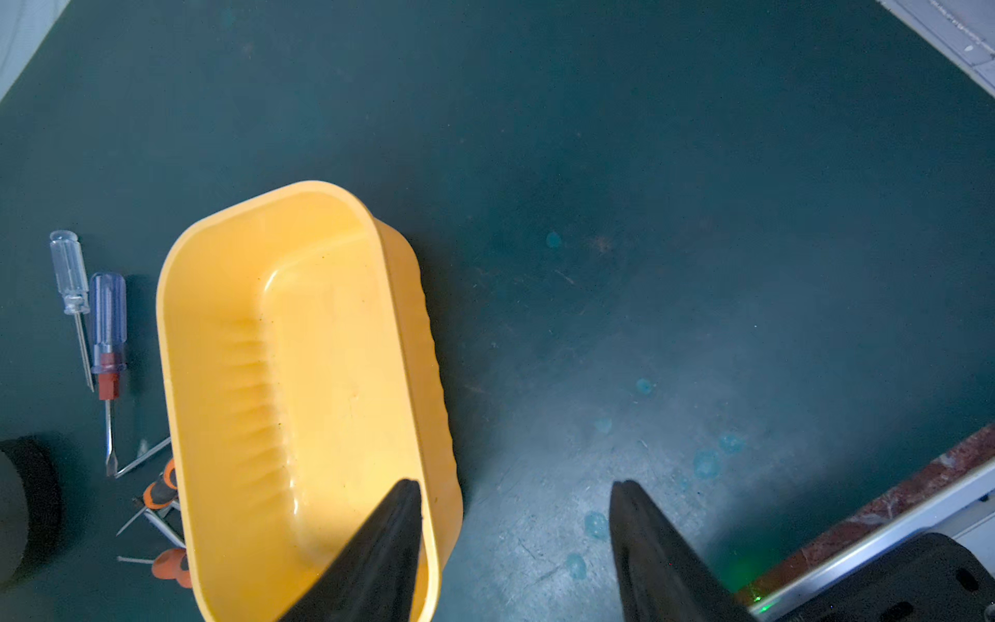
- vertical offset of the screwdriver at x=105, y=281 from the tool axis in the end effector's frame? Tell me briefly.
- You'd move 34 mm down.
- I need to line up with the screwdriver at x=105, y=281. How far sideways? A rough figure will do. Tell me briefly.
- Should be 364 mm to the left.
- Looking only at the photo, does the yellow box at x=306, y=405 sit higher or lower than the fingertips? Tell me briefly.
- In the photo, the yellow box at x=306, y=405 appears higher than the fingertips.
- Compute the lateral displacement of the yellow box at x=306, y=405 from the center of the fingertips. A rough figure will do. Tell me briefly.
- About 157 mm to the left, I think.
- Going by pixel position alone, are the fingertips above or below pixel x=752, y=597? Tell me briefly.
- In the image, the fingertips are above pixel x=752, y=597.
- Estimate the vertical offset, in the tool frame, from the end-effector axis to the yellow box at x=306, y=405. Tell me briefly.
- Move 97 mm down.
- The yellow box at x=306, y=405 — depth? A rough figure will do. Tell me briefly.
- Its depth is about 272 mm.
